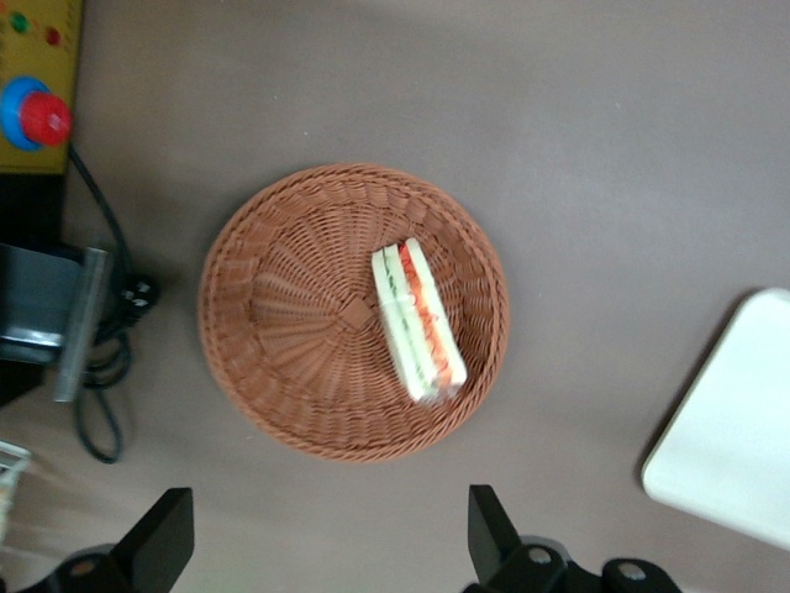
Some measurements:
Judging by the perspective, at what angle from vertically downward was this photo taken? about 14°
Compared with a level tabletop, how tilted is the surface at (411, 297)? about 40°
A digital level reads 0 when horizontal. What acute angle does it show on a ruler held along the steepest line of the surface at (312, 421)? about 55°
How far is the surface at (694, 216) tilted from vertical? about 90°
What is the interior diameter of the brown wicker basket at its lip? about 27 centimeters
